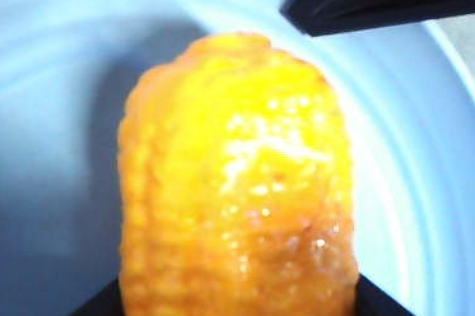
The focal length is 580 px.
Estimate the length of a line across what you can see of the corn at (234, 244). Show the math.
Actual size ≈ 4.2 cm
Edge pixels: (121, 245), (350, 243)
Size in the image = √((350 − 121)² + (245 − 243)²) = 229 px
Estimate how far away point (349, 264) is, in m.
0.10
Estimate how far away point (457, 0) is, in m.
0.11
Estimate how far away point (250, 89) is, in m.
0.10
